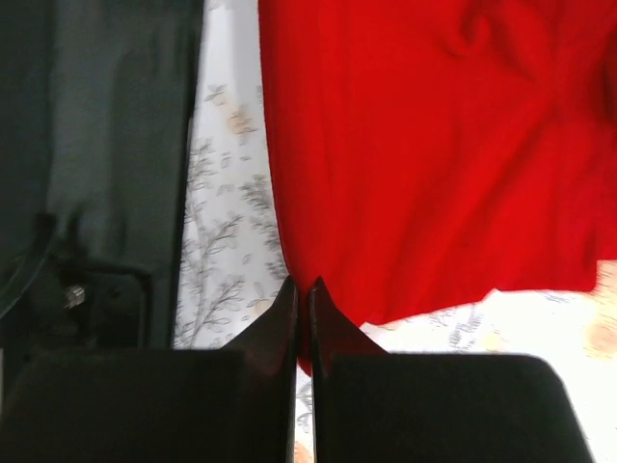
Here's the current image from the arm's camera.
<question>ok so the spot at pixel (594, 440) and the spot at pixel (92, 28), which one is further away from the camera in this shot</question>
<answer>The spot at pixel (594, 440).</answer>
<question>Work out how far the spot at pixel (487, 203) is from the camera's viewpoint. No need to be exact.</question>
<answer>20 centimetres.</answer>
<question>What's the as-the-crow-flies distance from the spot at pixel (418, 226) to the spot at pixel (196, 330)? No need to be exact.</question>
<answer>13 centimetres.</answer>
<question>Depth order question: does the spot at pixel (418, 226) come after the spot at pixel (310, 273) going away from the camera?</question>
<answer>Yes.</answer>
